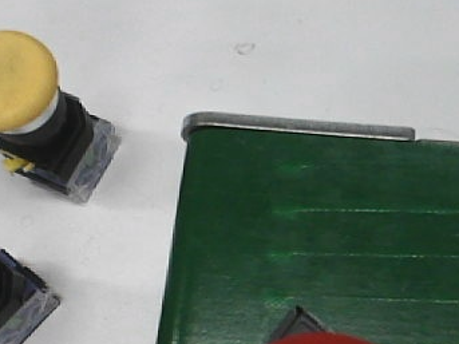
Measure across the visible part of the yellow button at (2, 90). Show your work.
Real size ≈ 3.6 cm
Edge pixels: (2, 31), (2, 130)
Apparent size = 130 − 31 = 99 px
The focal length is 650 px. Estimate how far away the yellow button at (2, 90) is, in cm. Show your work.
Distance = focal length × real size / apparent size = 650 × 3.6 / 99 = 23.6 cm
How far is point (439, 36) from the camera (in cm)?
31.4
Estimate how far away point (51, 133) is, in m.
0.249
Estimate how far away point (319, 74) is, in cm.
30.9
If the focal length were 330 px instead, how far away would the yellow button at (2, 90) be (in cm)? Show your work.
Distance = focal length × real size / apparent size = 330 × 3.6 / 99 = 12.0 cm
